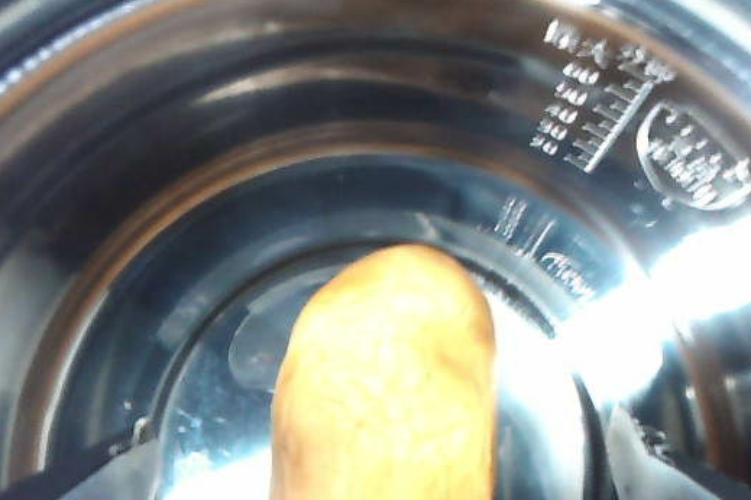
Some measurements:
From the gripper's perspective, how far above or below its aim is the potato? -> 10 mm up
